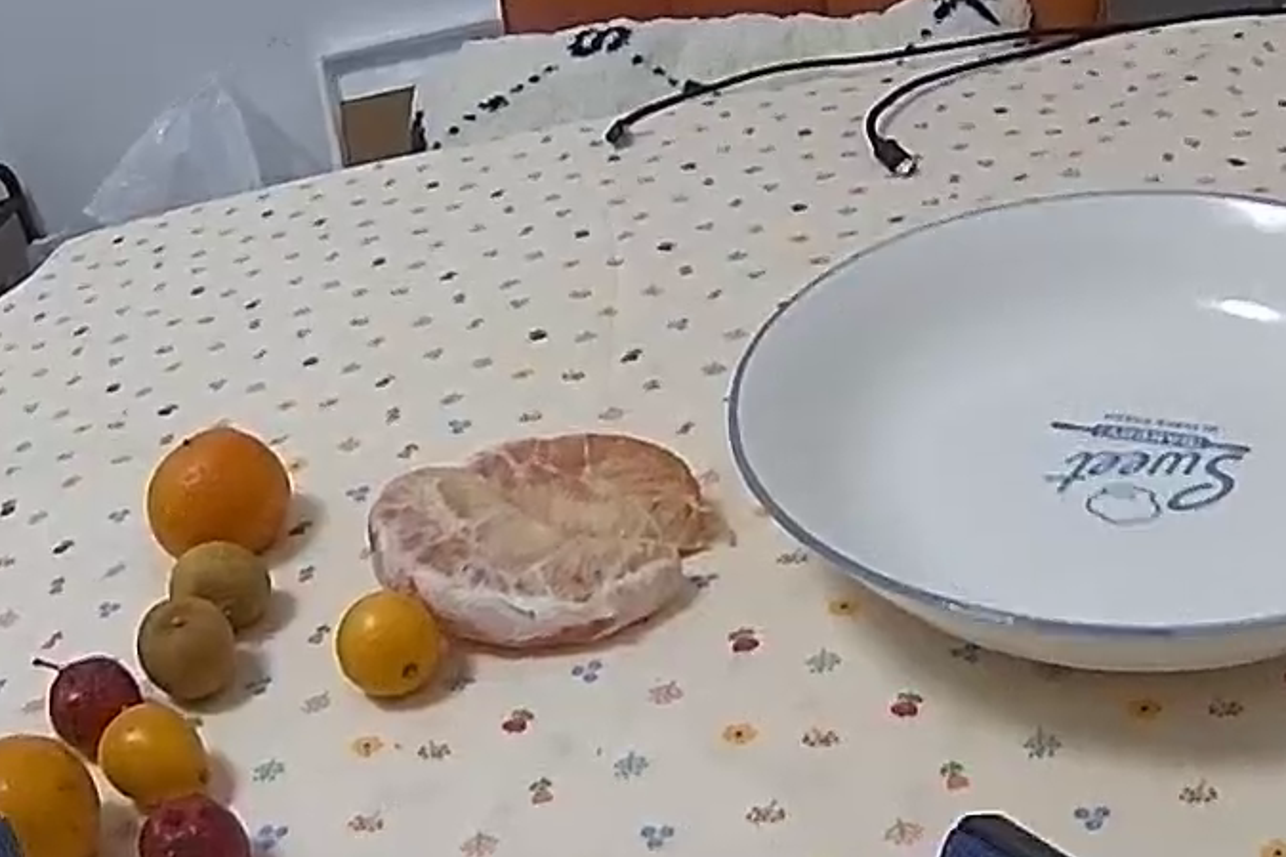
To centre the white plate at pixel (1094,430) in the next shot, should the wrist yaw left or right? -> right
Seen through the back of a slide of this image, which side holds the whole orange at pixel (214,489), right or left? -> right
To stack the whole orange at pixel (214,489) on top of the pale peeled segment at pixel (542,541), which way across the picture must the whole orange at pixel (214,489) be moved, left or right? -> right
